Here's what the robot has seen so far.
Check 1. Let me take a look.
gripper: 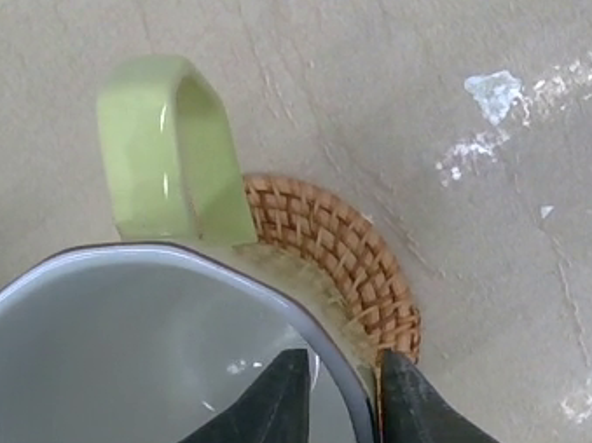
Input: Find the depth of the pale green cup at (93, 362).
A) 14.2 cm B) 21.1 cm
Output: A
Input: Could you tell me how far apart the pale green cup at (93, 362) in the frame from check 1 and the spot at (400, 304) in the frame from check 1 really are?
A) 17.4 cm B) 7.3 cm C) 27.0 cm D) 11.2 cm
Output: D
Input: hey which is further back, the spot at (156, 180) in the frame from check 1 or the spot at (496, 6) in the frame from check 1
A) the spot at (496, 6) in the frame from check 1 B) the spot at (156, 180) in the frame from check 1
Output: A
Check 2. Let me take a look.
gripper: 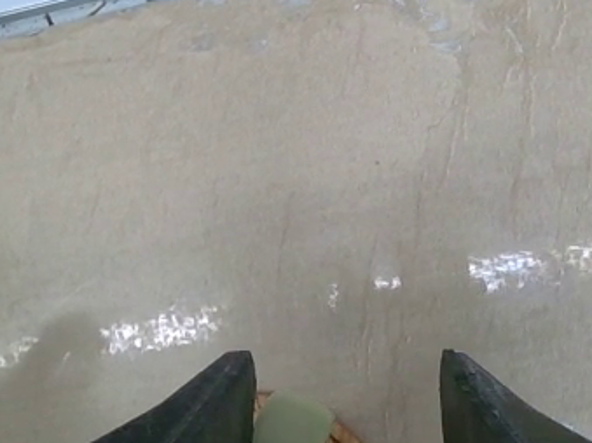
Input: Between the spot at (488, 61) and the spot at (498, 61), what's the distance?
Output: 0.4 cm.
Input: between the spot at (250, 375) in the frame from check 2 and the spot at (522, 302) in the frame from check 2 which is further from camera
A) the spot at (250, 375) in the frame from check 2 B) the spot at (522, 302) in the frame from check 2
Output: B
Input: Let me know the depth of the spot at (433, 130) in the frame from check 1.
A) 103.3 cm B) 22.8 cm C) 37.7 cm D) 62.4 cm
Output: B
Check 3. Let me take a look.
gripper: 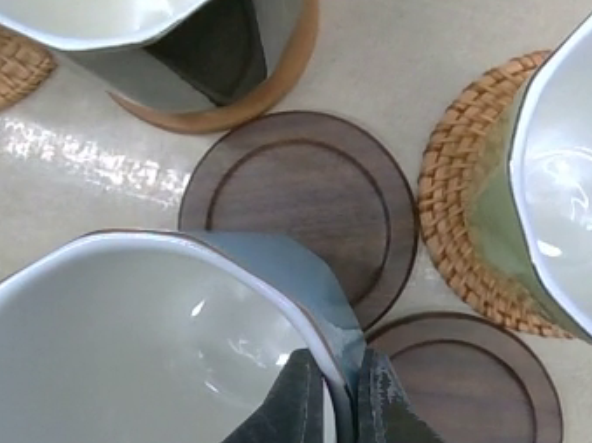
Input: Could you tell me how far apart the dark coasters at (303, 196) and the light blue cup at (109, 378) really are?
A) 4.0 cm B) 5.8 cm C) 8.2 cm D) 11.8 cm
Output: D
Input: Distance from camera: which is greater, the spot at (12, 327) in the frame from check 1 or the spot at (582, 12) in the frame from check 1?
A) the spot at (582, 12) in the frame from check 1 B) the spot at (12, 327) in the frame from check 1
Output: A
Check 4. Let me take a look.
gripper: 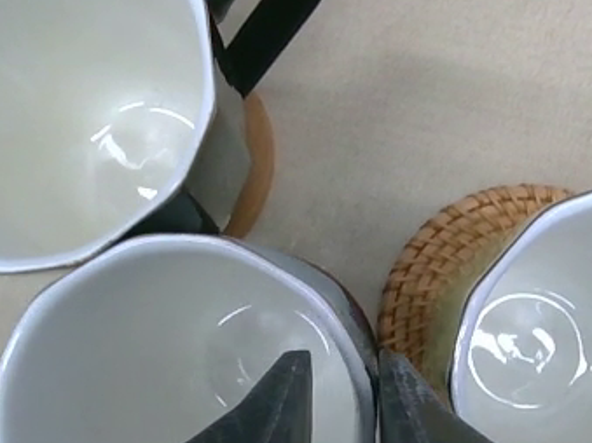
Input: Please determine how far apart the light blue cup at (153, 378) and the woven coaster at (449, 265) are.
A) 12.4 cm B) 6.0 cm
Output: A
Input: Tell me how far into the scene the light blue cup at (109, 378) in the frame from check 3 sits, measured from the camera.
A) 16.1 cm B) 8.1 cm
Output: A
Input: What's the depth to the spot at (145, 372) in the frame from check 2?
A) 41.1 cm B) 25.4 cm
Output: B
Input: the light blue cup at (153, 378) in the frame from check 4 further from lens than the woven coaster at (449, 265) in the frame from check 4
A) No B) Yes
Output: A
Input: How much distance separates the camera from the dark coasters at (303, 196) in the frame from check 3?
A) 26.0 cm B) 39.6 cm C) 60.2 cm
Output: A
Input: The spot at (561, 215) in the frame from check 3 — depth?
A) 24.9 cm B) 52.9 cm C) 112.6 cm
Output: A
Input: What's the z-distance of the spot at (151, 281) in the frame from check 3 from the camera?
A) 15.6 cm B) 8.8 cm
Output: A
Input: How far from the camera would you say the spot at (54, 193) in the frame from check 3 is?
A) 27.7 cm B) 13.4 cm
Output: A
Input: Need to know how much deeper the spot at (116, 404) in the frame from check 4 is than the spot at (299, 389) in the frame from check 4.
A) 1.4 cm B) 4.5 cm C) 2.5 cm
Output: B
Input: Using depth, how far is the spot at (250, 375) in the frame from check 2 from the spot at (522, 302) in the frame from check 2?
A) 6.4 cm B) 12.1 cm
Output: B
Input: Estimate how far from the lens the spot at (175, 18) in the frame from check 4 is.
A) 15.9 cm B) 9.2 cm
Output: A
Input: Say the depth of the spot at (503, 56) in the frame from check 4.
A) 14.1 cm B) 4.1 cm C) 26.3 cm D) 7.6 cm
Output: C
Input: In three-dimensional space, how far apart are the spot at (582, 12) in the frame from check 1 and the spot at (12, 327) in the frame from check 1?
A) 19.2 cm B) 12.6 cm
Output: A
